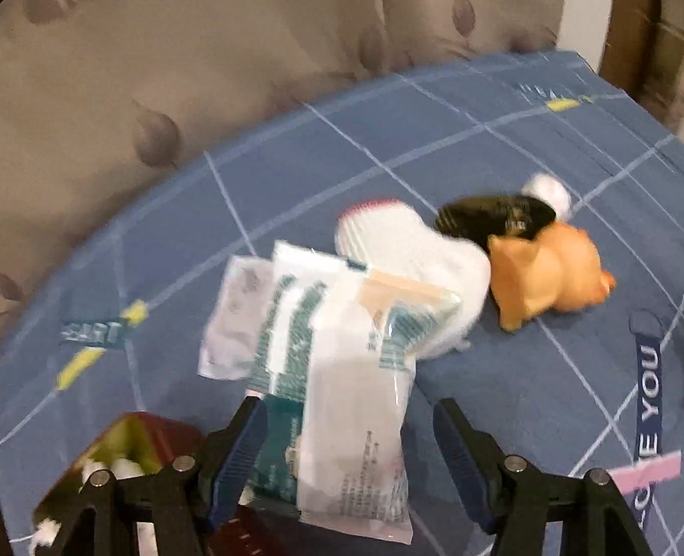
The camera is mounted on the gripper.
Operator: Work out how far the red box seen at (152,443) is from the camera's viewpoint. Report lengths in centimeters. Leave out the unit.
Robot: 11.0
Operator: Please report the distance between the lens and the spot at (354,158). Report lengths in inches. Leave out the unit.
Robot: 10.2
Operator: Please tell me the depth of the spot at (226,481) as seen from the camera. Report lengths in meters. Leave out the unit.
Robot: 0.065
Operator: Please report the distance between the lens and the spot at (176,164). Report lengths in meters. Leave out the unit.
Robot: 0.303
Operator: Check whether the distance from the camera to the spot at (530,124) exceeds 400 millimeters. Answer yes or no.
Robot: no
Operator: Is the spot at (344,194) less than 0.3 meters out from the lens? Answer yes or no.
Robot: yes
